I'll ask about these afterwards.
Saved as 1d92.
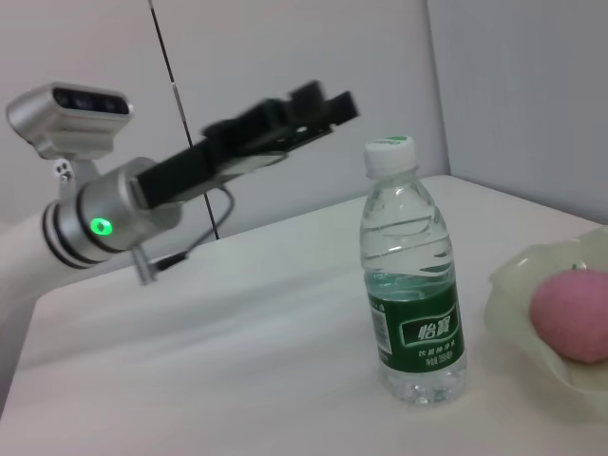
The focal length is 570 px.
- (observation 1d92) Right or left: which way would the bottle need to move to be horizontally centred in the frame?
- Left
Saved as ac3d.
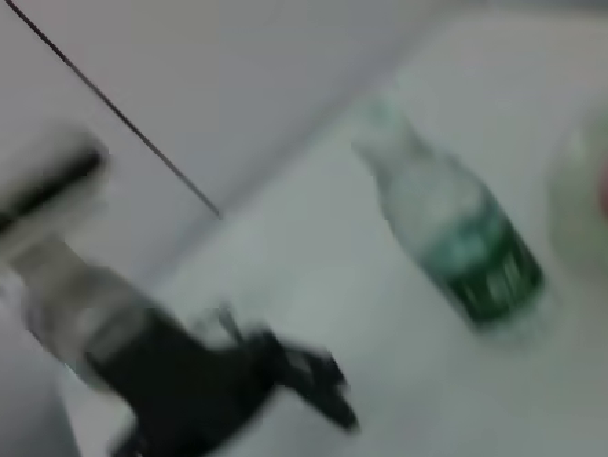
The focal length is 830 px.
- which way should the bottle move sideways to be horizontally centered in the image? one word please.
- Left
